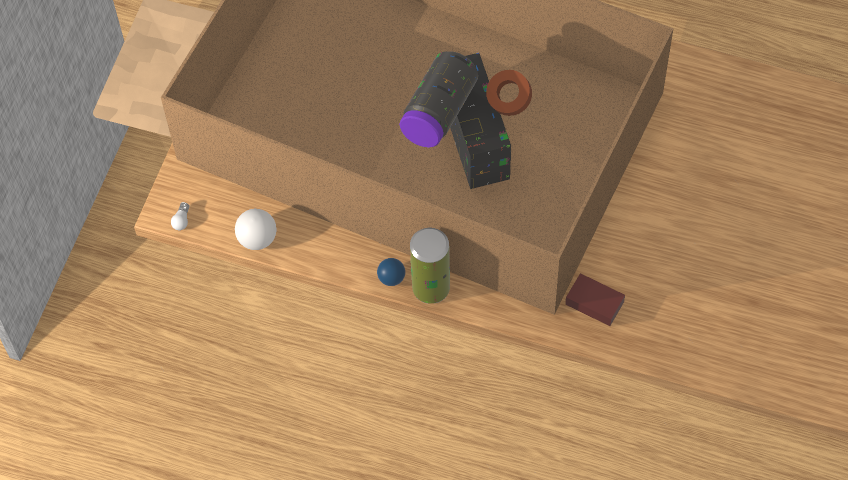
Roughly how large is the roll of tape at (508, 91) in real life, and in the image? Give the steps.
True size ≈ 6.5 cm
Endpoints: (493, 76), (525, 108)
Size in pixels = √((525 - 493)² + (108 - 76)²) = 45 px
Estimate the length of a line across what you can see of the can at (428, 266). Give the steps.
True size ≈ 5.2 cm
Endpoints: (411, 266), (449, 266)
Size in pixels = 449 - 411 = 38 px
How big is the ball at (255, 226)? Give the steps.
True size ≈ 5.6 cm
Endpoints: (255, 209), (255, 249)
Size in pixels = 249 - 209 = 40 px
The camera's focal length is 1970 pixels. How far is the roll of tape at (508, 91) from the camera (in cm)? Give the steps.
Depth = focal length · true size / size in pixels = 1970 · 6.5 / 45 = 284.6 cm
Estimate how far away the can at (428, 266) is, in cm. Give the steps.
Depth = focal length · true size / size in pixels = 1970 · 5.2 / 38 = 269.6 cm
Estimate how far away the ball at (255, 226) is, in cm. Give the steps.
Depth = focal length · true size / size in pixels = 1970 · 5.6 / 40 = 275.8 cm
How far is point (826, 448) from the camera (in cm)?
334.9
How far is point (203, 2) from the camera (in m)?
3.806
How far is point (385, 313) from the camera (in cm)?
348.6
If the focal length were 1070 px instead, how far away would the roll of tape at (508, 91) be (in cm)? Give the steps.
Depth = focal length · true size / size in pixels = 1070 · 6.5 / 45 = 154.6 cm
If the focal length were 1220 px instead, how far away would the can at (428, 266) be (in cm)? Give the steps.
Depth = focal length · true size / size in pixels = 1220 · 5.2 / 38 = 166.9 cm
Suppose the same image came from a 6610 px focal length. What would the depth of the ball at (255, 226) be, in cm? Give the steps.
Depth = focal length · true size / size in pixels = 6610 · 5.6 / 40 = 925.4 cm
